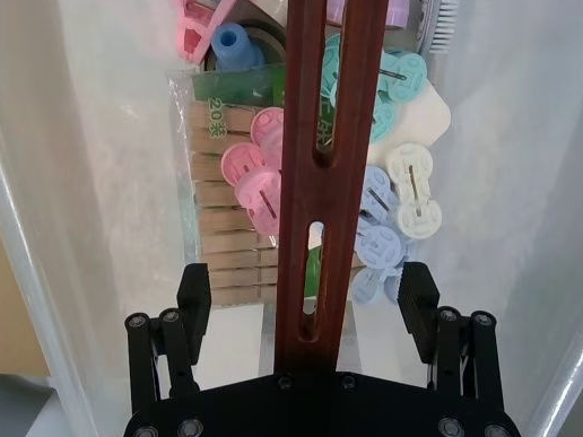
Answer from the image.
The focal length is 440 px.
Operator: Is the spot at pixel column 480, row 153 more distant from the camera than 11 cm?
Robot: Yes.
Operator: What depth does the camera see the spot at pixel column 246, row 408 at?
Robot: The camera is 11.4 cm from the spot at pixel column 246, row 408.
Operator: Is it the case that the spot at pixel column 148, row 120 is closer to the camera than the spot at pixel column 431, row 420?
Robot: No.
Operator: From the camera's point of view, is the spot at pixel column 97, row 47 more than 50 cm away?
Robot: No.
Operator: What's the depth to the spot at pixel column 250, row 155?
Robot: Somewhere near 22.4 cm.
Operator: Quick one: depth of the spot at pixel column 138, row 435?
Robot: 10.6 cm, roughly.
